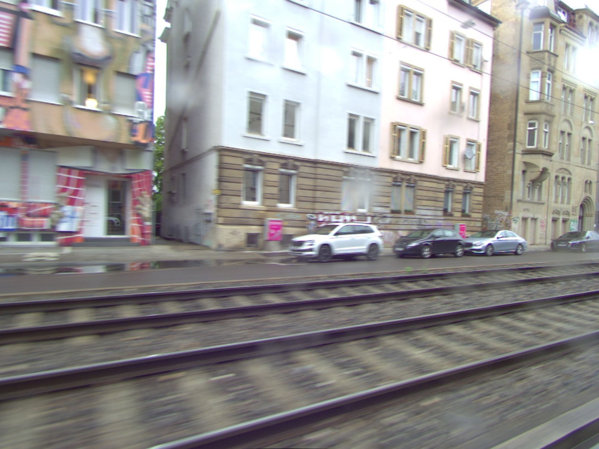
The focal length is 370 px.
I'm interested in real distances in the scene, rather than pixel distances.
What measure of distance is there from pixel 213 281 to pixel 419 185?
18004 millimetres

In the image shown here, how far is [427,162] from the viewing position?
23253 millimetres

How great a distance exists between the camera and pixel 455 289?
8315 mm

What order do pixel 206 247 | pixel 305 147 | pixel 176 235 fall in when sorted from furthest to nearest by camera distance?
pixel 176 235 → pixel 305 147 → pixel 206 247

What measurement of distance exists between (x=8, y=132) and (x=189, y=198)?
860cm

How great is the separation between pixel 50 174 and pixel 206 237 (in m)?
6.93

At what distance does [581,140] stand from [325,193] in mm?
28867

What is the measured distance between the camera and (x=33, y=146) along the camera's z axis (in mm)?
14543

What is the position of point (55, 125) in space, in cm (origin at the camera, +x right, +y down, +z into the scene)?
(-943, -367, 1405)

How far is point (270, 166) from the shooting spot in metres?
17.7

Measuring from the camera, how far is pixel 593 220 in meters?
36.8

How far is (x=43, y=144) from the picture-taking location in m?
14.7

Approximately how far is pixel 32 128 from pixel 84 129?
1713mm

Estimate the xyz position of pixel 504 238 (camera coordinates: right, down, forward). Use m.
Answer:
(11.56, 0.78, 21.10)

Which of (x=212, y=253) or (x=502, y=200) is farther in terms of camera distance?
(x=502, y=200)

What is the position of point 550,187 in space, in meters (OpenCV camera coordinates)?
(21.51, -3.05, 32.18)

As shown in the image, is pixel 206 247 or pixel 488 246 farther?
pixel 488 246

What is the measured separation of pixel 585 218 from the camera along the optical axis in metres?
35.5

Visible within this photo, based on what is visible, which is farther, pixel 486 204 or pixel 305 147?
pixel 486 204

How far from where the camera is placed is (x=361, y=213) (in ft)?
67.9

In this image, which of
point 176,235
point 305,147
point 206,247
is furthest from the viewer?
point 176,235

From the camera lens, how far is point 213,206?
17.0 m

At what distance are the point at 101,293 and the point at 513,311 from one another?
291 inches
